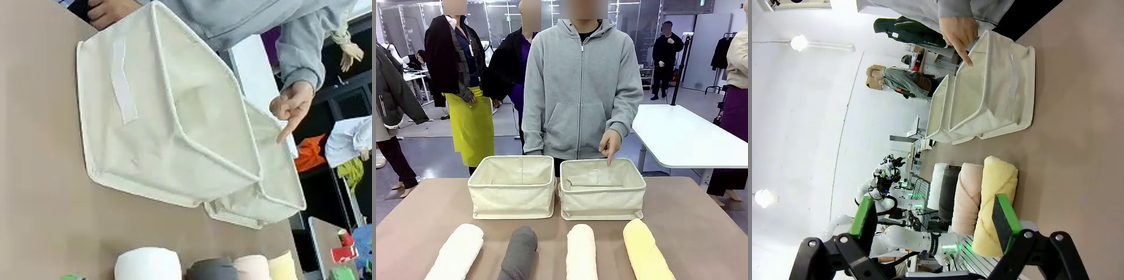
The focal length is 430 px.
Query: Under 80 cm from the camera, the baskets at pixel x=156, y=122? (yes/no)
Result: Yes
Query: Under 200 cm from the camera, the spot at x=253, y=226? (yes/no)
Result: Yes
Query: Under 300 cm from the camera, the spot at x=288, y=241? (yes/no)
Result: Yes
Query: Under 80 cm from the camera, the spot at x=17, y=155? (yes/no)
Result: Yes
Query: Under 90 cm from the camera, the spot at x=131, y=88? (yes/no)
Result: Yes
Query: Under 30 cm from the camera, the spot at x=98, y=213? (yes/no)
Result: No
